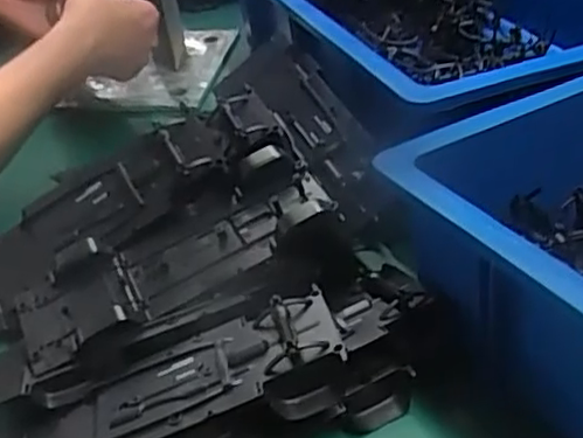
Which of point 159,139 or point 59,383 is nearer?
point 59,383

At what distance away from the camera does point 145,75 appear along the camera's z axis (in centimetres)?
82.9

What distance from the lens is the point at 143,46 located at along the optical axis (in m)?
0.709

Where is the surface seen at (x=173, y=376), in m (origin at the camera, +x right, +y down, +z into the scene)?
(-0.061, 0.082, 0.396)

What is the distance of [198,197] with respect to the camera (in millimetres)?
501

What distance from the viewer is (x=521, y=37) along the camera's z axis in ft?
2.577

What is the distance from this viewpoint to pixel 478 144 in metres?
0.441

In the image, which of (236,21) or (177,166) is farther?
(236,21)

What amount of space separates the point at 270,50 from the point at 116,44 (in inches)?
6.28

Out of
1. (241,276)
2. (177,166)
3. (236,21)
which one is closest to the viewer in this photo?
(241,276)

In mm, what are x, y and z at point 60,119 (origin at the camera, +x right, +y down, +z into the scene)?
(-227, -98, 776)

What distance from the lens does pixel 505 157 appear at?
45.8 centimetres

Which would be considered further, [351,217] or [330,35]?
[330,35]

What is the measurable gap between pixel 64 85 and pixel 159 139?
0.515 ft

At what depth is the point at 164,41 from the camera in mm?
818

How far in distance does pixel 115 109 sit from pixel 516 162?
0.457 m

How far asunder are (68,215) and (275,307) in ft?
0.606

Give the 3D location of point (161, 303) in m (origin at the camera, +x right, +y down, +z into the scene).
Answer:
(-0.075, 0.049, 0.447)

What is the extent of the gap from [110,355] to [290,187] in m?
0.153

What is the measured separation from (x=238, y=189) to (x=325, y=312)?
0.126 metres

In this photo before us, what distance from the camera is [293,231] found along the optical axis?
0.444 m

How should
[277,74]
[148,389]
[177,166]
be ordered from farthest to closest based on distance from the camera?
1. [277,74]
2. [177,166]
3. [148,389]

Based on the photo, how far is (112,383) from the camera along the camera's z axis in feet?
1.344
